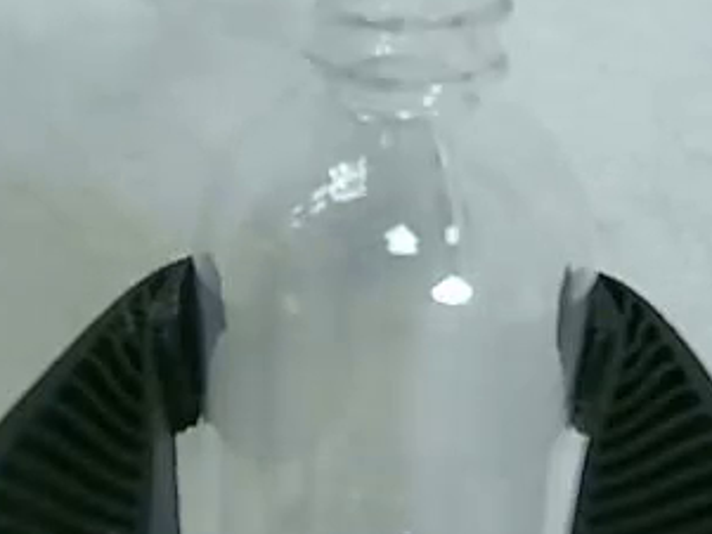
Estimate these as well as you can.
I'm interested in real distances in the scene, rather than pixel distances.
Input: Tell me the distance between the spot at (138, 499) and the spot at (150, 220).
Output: about 6.4 centimeters
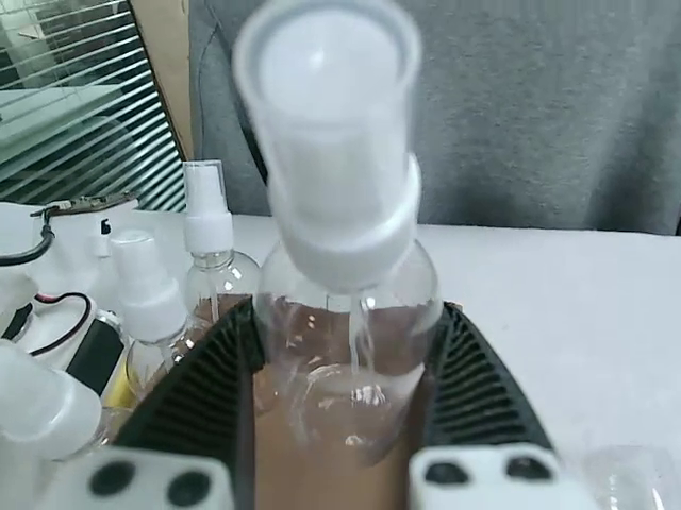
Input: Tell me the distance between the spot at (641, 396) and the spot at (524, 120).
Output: about 23.7 centimeters
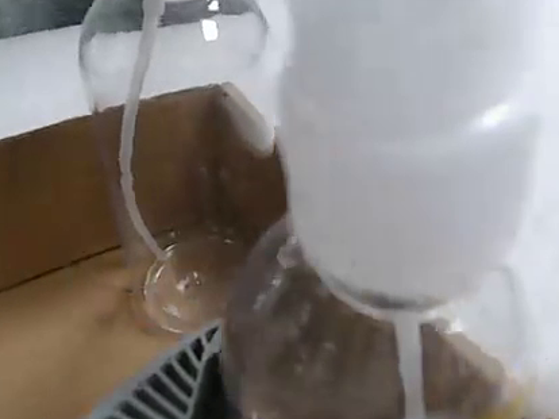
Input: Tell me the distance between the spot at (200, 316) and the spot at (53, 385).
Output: about 4.8 centimeters
